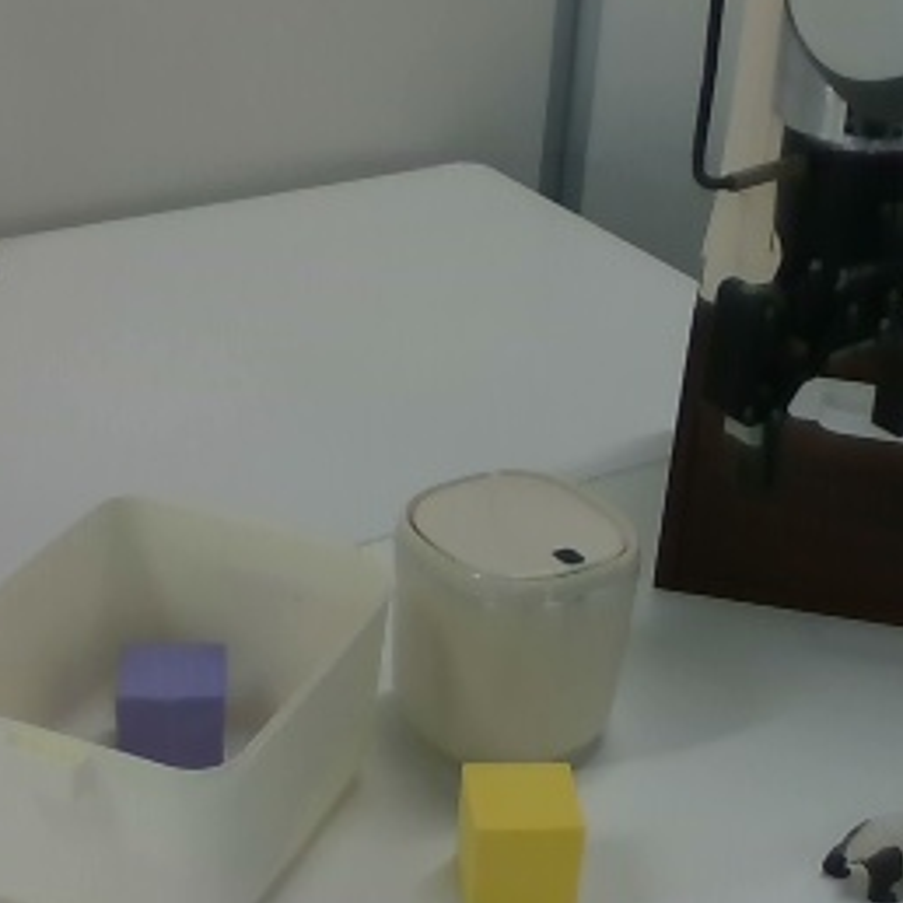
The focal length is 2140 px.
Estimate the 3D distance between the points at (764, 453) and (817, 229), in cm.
10.8
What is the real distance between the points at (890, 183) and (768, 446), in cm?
13.4
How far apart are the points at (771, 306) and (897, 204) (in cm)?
6.8
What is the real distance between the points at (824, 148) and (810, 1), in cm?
17.4
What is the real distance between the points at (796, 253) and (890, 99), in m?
0.176
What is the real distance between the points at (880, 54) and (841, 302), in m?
0.213
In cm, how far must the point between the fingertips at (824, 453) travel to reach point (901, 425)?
4.4
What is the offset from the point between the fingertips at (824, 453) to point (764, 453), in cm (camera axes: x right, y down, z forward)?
-3.3, 0.5, -4.2
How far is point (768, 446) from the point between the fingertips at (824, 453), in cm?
5.5
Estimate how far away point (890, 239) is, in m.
0.919
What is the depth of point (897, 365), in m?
1.025
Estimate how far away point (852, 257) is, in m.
0.923
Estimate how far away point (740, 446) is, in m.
0.982
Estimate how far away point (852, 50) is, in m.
0.750
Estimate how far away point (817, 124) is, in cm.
89.2
